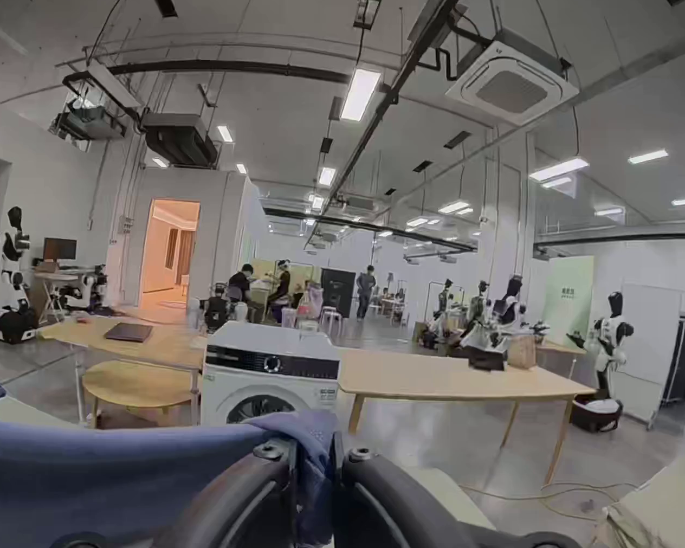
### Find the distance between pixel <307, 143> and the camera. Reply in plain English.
It's roughly 8.69 metres from the lens.

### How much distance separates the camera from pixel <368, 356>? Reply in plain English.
1.84 metres.

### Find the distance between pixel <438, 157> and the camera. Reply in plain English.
About 8.60 metres from the camera.

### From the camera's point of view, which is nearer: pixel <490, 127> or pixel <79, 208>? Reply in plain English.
I'd say pixel <79, 208>.

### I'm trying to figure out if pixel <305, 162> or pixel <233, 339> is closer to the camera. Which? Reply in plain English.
Pixel <233, 339>, I think.

